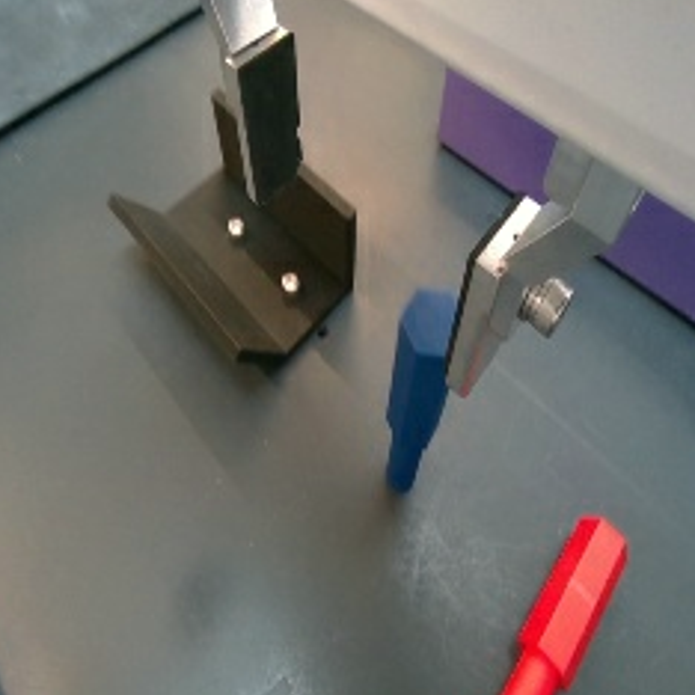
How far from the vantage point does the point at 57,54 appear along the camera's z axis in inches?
14.19

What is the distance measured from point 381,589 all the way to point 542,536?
8.0 centimetres

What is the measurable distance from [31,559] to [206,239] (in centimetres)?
16.2

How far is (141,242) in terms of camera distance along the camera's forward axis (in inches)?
9.98

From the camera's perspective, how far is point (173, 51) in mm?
394

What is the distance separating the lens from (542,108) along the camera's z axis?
7.0 centimetres

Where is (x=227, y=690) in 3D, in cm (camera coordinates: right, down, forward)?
(-5.1, 11.0, 19.3)

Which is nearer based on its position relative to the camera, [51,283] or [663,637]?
[663,637]

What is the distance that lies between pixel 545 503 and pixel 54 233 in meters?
0.324

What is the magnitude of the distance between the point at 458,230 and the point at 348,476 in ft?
0.489

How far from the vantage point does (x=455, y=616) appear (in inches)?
8.19

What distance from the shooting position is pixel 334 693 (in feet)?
0.637

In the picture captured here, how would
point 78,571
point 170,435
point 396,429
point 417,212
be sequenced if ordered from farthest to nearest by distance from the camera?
point 417,212 > point 170,435 > point 78,571 > point 396,429

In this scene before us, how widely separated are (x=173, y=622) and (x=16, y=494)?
100 mm

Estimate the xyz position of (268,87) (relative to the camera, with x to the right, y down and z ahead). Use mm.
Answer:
(-23, -58, 138)

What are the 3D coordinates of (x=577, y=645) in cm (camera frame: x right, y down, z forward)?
(9.3, 9.0, 18.6)

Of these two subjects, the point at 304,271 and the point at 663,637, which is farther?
the point at 304,271

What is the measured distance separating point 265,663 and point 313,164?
244mm

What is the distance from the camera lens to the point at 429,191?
0.324m

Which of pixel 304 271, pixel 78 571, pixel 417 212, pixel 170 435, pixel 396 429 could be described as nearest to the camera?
pixel 396 429

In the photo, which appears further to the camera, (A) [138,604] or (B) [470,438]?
(B) [470,438]

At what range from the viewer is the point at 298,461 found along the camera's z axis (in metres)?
0.238

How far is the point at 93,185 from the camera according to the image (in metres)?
0.324
